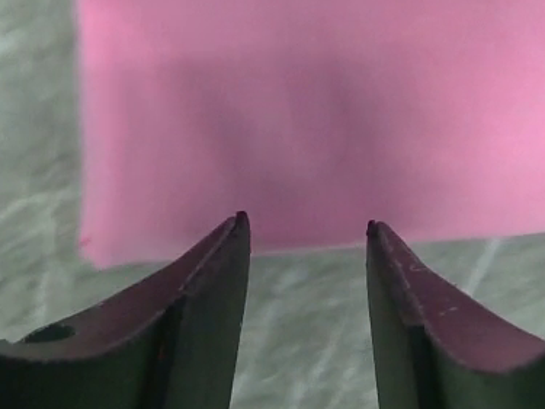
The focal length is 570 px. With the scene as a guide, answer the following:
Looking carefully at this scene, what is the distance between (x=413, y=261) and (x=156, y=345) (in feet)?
0.183

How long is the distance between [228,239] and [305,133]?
0.165 ft

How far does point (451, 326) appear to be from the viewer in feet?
0.260

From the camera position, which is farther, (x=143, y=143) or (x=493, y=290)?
(x=493, y=290)

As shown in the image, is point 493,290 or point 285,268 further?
point 493,290

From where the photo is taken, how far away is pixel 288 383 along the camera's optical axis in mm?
219

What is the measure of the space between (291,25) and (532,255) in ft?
0.482

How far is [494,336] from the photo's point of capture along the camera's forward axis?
0.243 ft

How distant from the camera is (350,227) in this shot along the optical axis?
18.8 cm

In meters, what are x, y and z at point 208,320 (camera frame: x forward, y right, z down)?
(0.104, -0.011, 0.020)

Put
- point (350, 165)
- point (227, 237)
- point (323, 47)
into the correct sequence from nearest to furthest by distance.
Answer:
point (227, 237) < point (323, 47) < point (350, 165)

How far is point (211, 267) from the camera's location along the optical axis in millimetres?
109

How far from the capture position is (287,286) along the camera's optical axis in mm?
195

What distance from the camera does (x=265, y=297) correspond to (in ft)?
0.640

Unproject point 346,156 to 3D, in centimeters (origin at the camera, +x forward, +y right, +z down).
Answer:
(17.3, 2.3, -1.5)

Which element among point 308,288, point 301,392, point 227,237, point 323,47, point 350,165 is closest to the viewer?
point 227,237

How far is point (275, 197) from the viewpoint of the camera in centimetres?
17.3

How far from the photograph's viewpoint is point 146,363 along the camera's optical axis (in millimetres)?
71

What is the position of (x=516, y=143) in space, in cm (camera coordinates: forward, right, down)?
(18.9, 8.5, -2.1)

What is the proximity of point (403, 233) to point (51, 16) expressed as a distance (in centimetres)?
12.8

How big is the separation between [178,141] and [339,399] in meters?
0.132

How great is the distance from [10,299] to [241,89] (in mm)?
87

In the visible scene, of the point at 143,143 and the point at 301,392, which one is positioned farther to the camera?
the point at 301,392
